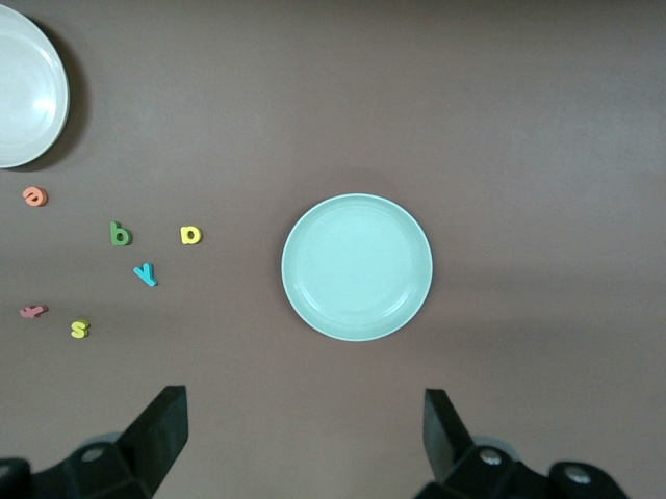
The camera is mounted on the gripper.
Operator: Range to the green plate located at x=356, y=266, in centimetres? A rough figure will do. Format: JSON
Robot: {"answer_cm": 55}
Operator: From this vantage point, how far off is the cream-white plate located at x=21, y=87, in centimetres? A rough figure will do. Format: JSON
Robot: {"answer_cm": 52}
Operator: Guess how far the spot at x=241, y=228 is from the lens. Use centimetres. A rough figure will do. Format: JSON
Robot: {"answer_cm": 55}
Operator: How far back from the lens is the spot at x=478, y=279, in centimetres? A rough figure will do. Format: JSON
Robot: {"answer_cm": 55}
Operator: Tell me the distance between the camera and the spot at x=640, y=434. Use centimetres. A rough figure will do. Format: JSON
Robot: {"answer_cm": 58}
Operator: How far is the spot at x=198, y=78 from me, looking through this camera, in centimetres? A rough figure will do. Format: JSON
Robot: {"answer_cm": 52}
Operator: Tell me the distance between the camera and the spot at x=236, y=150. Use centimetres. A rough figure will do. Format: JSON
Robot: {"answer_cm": 53}
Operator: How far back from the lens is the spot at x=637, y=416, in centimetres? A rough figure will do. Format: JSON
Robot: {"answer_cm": 58}
